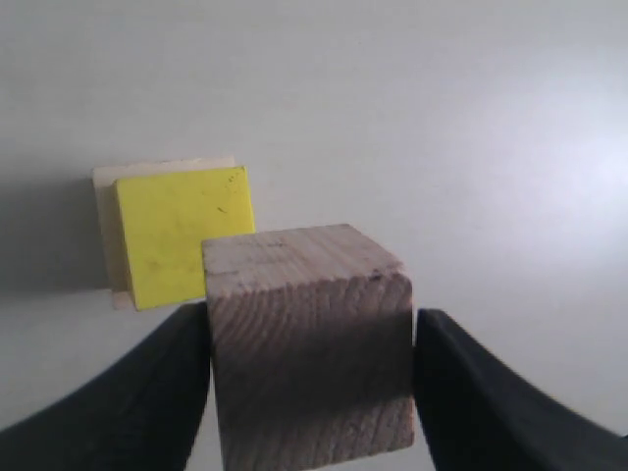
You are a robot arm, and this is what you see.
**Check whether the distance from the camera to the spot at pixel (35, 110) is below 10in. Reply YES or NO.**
NO

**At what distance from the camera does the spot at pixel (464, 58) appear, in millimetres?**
about 457mm

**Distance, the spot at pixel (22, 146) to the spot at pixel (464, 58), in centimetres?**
about 37.4cm

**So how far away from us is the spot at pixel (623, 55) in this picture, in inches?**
about 21.4in

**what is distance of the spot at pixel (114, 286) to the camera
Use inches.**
about 10.6in

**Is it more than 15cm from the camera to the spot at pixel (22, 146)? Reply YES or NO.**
YES

